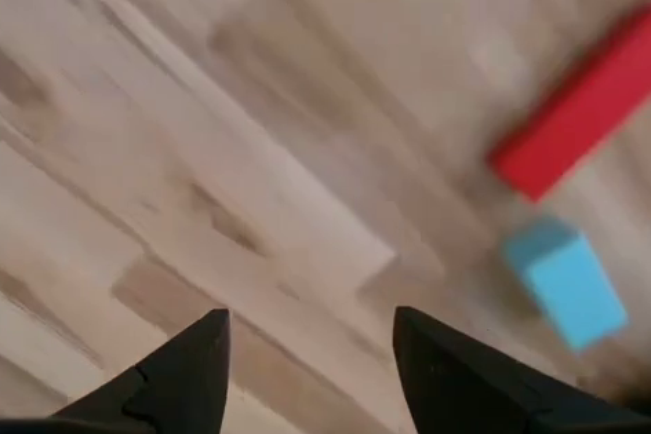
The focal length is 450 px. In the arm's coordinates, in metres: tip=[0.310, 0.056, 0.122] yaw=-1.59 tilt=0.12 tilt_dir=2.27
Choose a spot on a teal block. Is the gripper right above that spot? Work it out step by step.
Teal block: pixel (563, 281)
Going straight down, the gripper lands at: (319, 176)
Gap right in the image ≈ 0.120 m
Gap up in the image ≈ -0.043 m
Image right, in the arm's axes = (cos(yaw), sin(yaw)) = (cos(-1.59), sin(-1.59)) = (-0.019, -1.000)
Image up, in the arm's axes = (-sin(yaw), cos(yaw)) = (1.000, -0.019)
Move = gap right × image right + gap up × image up = 0.120 × (-0.019, -1.000) + (-0.043) × (1.000, -0.019) = (-0.045, -0.119) m
Goal = tip + move = (0.310, 0.056) + (-0.045, -0.119) = (0.265, -0.063) m
Distance to move = √((-0.045)² + (-0.119)²) = 0.127 m
Lined up (within 0.02 m)? 0.127 ≥ 0.02, so no
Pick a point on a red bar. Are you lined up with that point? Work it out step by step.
Red bar: pixel (596, 95)
Going straight down, the gripper lands at: (319, 176)
Gap right in the image ≈ 0.120 m
Gap up in the image ≈ 0.042 m
Image right, in the arm's axes = (cos(yaw), sin(yaw)) = (cos(-1.59), sin(-1.59)) = (-0.019, -1.000)
Image up, in the arm's axes = (-sin(yaw), cos(yaw)) = (1.000, -0.019)
Move = gap right × image right + gap up × image up = 0.120 × (-0.019, -1.000) + 0.042 × (1.000, -0.019) = (0.040, -0.121) m
Goal = tip + move = (0.310, 0.056) + (0.040, -0.121) = (0.350, -0.065) m
Distance to move = √(0.040² + (-0.121)²) = 0.127 m
Lined up (within 0.02 m)? 0.127 ≥ 0.02, so no
